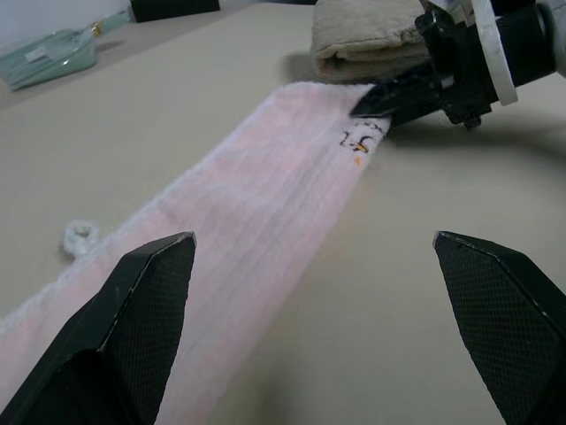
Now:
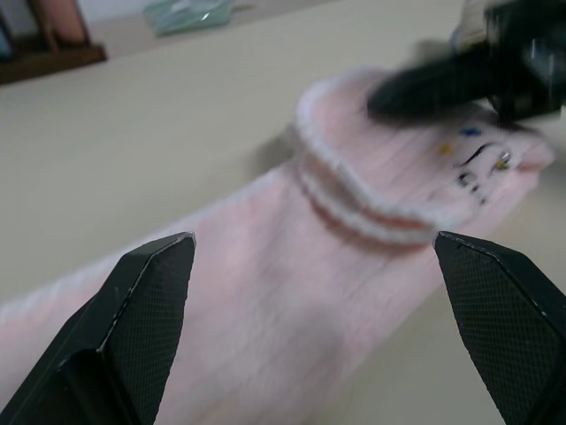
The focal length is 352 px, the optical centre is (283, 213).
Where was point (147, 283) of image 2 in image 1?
on the gripper
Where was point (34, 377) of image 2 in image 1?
on the gripper
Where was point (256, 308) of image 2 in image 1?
hidden
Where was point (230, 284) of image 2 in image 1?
hidden
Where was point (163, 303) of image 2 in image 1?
on the gripper
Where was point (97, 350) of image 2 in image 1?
on the gripper
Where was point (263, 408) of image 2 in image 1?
out of view
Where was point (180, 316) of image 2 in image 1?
on the gripper
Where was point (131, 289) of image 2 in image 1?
on the gripper
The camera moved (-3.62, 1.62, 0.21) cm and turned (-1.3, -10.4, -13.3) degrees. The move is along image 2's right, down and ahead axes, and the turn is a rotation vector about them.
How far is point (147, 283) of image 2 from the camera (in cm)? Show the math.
In image 1: it moves with the camera, so can't triangulate
Estimated depth ≈ 7.1 cm
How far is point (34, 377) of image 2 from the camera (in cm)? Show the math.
In image 1: it moves with the camera, so can't triangulate
Estimated depth ≈ 5.4 cm
